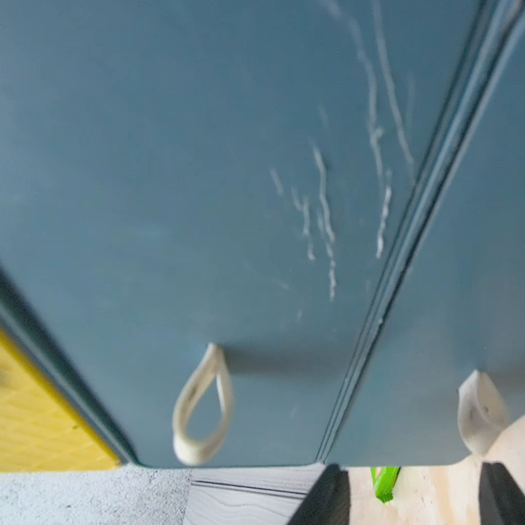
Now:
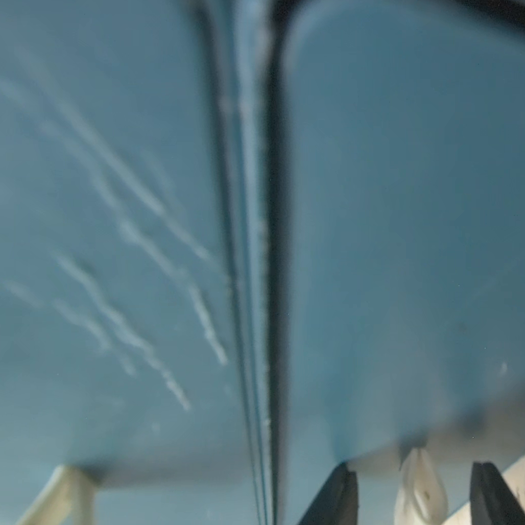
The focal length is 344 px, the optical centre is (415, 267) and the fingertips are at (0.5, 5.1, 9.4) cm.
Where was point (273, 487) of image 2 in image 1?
[352, 392]
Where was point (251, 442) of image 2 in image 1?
[359, 340]
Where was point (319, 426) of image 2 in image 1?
[414, 332]
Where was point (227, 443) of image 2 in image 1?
[342, 338]
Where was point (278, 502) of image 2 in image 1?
[348, 409]
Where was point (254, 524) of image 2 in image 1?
[322, 429]
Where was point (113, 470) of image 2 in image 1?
[245, 355]
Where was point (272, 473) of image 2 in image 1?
[358, 376]
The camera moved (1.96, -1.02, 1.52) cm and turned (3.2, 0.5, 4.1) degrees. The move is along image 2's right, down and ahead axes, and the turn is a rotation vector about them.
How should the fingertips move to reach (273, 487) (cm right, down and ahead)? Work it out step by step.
In image 1: (352, 392)
Lens distortion: small
Without the rotation = (352, 392) rotated by (-3.2, -0.5, -4.1) degrees = (357, 419)
Disparity in x = 357 - 273 = 84 px
Pixels from centre = 357 - 415 = -58 px
Depth = (focal length · move right - pixels from centre · move ahead) / disparity = (344 · 1.96 - (-58) · 1.52) / 84 = (674.24 - (-88.16)) / 84 = 762.4 / 84 = 9.1 cm
Right of the camera ≈ -3.7 cm
Down from the camera ≈ 5.4 cm
From the fingertips = (right, down, depth) - fingertips = (-3.7, 5.4, 9.1) - (0.5, 5.1, 9.4) = (-4.2, 0.3, -0.3) cm
Between the fingers? maybe
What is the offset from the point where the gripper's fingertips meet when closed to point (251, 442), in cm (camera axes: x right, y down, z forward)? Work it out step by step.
In image 1: (359, 340)
Lens distortion: small
Without the rotation = (359, 340) rotated by (-3.2, -0.5, -4.1) degrees = (361, 364)
Disparity in x = 361 - 251 = 110 px
Pixels from centre = 361 - 415 = -54 px
Depth = (focal length · move right - pixels from centre · move ahead) / disparity = (344 · 1.96 - (-54) · 1.52) / 110 = (674.24 - (-82.08)) / 110 = 756.32 / 110 = 6.9 cm
Right of the camera ≈ -3.3 cm
Down from the camera ≈ 3.3 cm
From the fingertips = (right, down, depth) - fingertips = (-3.3, 3.3, 6.9) - (0.5, 5.1, 9.4) = (-3.8, -1.8, -2.5) cm
Between the fingers? no
